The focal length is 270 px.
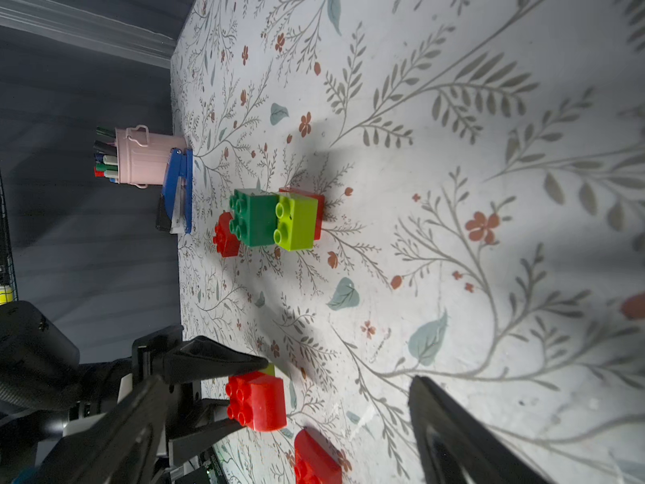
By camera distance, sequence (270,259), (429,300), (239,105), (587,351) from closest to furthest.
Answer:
(587,351) → (429,300) → (270,259) → (239,105)

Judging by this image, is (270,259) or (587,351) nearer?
(587,351)

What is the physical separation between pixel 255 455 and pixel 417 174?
35.5cm

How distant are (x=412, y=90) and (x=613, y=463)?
153mm

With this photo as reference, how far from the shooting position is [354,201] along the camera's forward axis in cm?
17.8

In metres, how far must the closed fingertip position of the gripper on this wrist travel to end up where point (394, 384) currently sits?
0.090

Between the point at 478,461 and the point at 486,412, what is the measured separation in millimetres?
74

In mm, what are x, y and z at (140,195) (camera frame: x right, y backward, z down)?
(-416, -570, -99)

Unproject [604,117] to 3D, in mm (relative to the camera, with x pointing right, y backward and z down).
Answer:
(88, -96, -37)

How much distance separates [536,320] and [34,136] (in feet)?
2.429

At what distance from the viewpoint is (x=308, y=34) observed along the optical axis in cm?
20.1

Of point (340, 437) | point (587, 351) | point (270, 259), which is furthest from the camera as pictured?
point (270, 259)

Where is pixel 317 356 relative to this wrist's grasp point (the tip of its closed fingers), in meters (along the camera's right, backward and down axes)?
(0.006, -0.123, 0.036)

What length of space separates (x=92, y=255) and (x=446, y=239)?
67.5 centimetres

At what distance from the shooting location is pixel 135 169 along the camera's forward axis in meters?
0.439

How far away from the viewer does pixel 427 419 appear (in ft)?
0.294

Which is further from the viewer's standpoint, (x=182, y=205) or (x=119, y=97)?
(x=119, y=97)

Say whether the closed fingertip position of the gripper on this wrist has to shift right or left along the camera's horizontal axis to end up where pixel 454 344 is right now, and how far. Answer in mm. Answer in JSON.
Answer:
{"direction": "right", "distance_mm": 72}

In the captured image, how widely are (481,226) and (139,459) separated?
0.147m

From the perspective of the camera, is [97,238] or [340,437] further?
[97,238]

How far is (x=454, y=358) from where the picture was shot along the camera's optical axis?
0.138m

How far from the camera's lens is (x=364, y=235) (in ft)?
0.571

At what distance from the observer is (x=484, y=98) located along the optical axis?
0.120 m

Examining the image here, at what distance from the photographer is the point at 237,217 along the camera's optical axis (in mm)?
181

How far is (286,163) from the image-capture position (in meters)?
0.236

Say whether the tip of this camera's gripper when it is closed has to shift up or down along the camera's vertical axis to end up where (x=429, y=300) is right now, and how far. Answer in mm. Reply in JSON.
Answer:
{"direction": "up", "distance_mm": 22}

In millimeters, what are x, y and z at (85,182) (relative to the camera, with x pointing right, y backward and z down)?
(-492, -505, -115)
